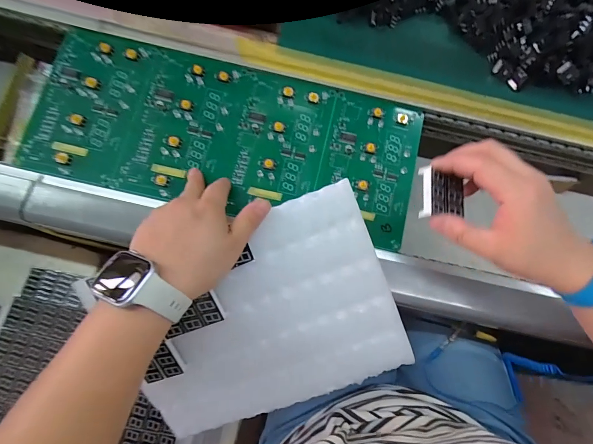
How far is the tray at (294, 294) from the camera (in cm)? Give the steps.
Edge pixels: (142, 387), (392, 293)
Real span ≈ 26.0 cm
Span in pixels = √((392 - 142)² + (387 - 293)²) = 267 px
Focal length ≈ 340 px
Distance from the camera = focal length × real span / span in pixels = 340 × 26.0 / 267 = 33.1 cm
